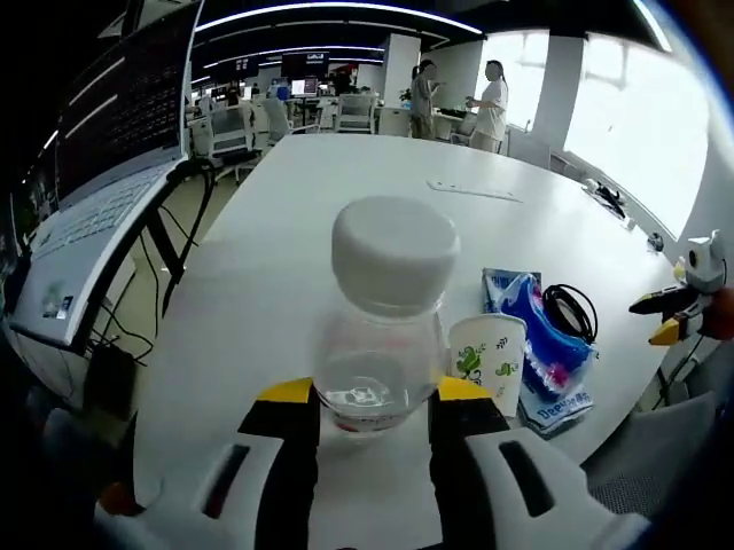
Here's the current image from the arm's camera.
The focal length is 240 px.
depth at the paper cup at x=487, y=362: 156 mm
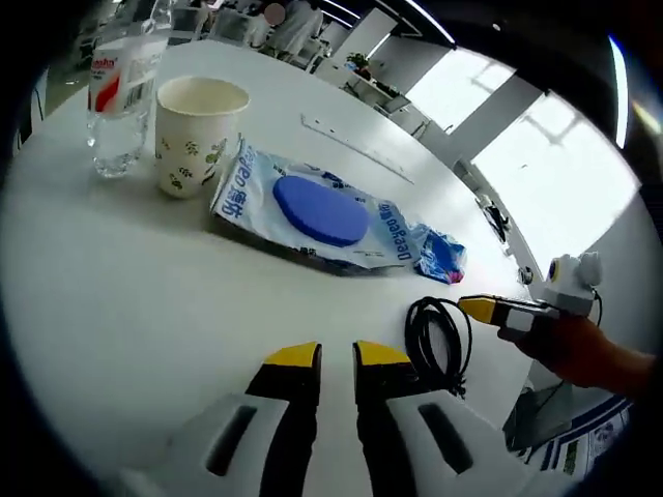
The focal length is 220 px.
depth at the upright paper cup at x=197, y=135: 95 mm
